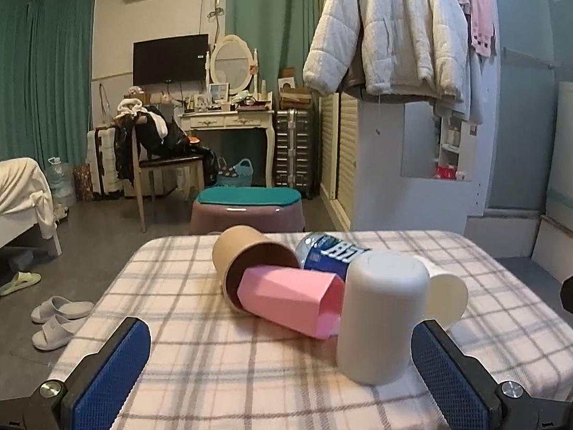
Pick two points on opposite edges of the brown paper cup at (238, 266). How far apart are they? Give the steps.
True size ≈ 7.2 cm
Edge pixels: (219, 281), (272, 240)
Size in the image = √((272 − 219)² + (281 − 240)²) = 67 px
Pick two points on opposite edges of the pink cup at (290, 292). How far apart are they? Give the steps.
True size ≈ 5.9 cm
Edge pixels: (284, 327), (295, 268)
Size in the image = √((295 − 284)² + (327 − 268)²) = 60 px
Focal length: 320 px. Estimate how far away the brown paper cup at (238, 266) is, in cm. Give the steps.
Distance from the camera = focal length × true size ÷ size in the image = 320 × 7.2 ÷ 67 = 34.4 cm
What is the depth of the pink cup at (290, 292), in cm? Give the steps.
Distance from the camera = focal length × true size ÷ size in the image = 320 × 5.9 ÷ 60 = 31.5 cm
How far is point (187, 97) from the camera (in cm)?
263.9
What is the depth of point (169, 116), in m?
2.49
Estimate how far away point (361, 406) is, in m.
0.23
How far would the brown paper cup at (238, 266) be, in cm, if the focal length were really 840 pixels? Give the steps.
Distance from the camera = focal length × true size ÷ size in the image = 840 × 7.2 ÷ 67 = 90.3 cm
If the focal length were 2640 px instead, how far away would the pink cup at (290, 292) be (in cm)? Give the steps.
Distance from the camera = focal length × true size ÷ size in the image = 2640 × 5.9 ÷ 60 = 259.6 cm
